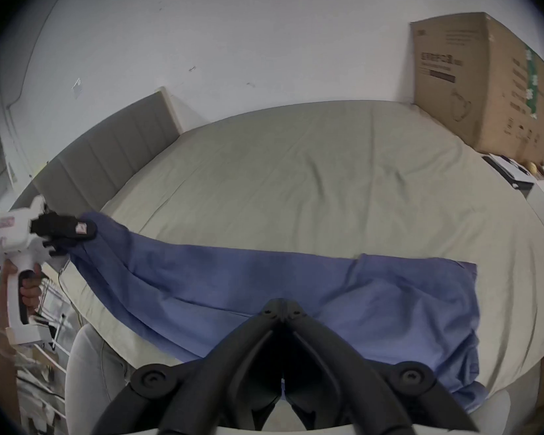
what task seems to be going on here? it looks like someone is using grippers to spread out or fold a piece of blue fabric on a bed.
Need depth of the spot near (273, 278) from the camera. 21.5 centimeters
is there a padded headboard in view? yes, there's a grey padded headboard on the left.
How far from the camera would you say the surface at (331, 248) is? 24.4 centimeters
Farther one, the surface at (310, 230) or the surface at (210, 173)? the surface at (210, 173)
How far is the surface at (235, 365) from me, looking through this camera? 5.0 centimeters
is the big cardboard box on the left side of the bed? no, the cardboard box is on the right side.
